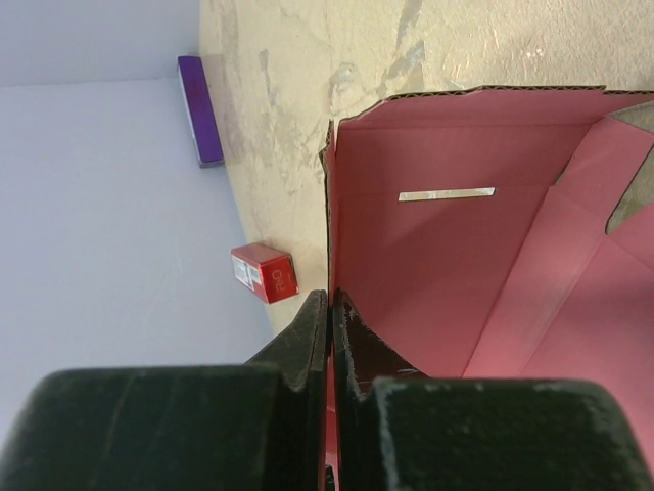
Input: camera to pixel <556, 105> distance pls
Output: Seen from the camera, pixel <556, 105> lies at a depth of 4.3 in.
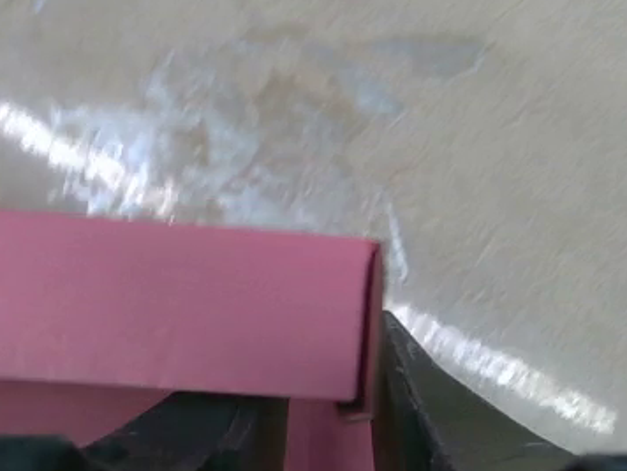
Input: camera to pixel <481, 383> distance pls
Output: Seen from the camera, pixel <481, 383> lies at a depth of 6.9 in.
